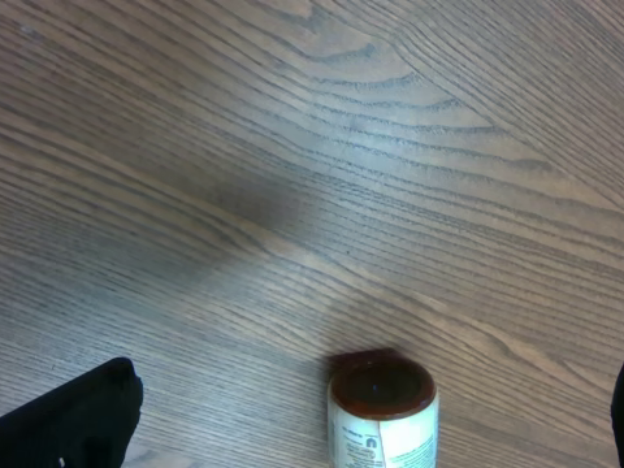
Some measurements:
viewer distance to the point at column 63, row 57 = 0.217 m.
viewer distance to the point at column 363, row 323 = 0.280 m.
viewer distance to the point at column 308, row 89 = 0.238 m.
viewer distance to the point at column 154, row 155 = 0.234 m.
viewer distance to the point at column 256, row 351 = 0.272 m.
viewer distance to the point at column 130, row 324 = 0.255 m.
